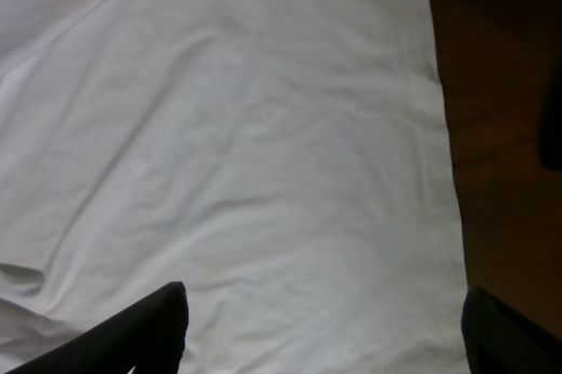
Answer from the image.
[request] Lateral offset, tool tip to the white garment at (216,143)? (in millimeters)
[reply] left 83 mm
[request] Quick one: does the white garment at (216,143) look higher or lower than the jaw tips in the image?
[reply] higher
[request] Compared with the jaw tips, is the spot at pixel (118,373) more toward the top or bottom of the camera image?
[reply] bottom
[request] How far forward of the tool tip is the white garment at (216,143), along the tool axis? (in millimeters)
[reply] 181 mm
